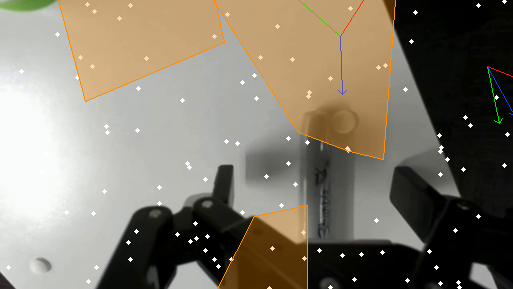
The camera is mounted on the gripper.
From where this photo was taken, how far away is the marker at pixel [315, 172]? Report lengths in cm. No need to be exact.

~15 centimetres

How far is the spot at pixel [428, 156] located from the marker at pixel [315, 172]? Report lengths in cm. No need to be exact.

~6 centimetres

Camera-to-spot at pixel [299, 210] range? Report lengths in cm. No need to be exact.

~17 centimetres

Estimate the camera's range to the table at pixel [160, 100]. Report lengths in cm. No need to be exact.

~16 centimetres

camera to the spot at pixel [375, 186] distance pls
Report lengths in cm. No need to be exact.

~16 centimetres

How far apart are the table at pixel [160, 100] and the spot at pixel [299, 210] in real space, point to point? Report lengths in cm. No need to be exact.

~10 centimetres

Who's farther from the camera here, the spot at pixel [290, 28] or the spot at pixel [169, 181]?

the spot at pixel [169, 181]

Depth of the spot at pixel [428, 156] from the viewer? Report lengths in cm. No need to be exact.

~15 centimetres

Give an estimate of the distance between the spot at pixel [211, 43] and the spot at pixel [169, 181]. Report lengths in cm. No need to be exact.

~8 centimetres

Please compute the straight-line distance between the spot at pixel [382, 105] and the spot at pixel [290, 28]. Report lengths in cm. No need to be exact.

~6 centimetres

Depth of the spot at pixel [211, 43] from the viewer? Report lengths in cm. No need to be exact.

~15 centimetres

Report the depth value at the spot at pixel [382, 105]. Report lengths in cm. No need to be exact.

~15 centimetres

